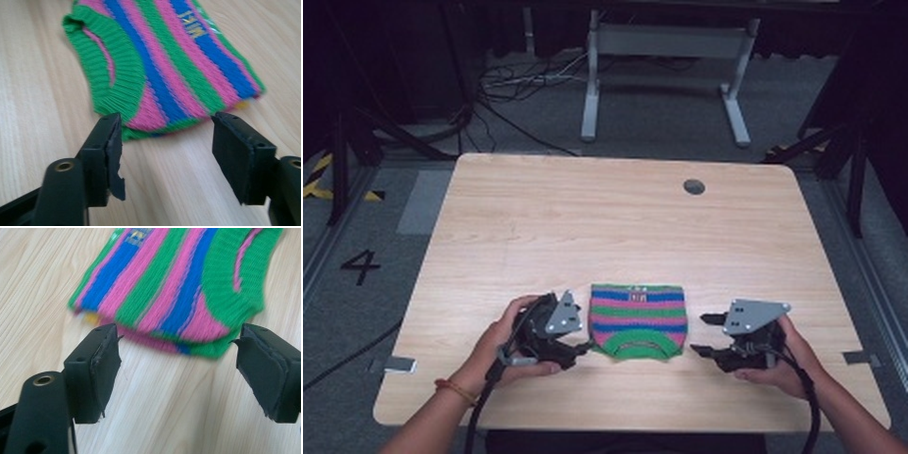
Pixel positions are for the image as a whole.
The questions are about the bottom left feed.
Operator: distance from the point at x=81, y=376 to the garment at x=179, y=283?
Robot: Around 0.109 m.
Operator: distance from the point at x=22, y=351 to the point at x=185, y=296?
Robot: Around 0.141 m.
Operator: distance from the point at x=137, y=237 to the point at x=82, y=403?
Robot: Around 0.156 m.
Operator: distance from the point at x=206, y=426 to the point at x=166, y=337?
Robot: Around 0.062 m.
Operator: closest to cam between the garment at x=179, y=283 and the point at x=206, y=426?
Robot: It's the point at x=206, y=426.
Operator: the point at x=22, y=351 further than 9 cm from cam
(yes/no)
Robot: Yes.
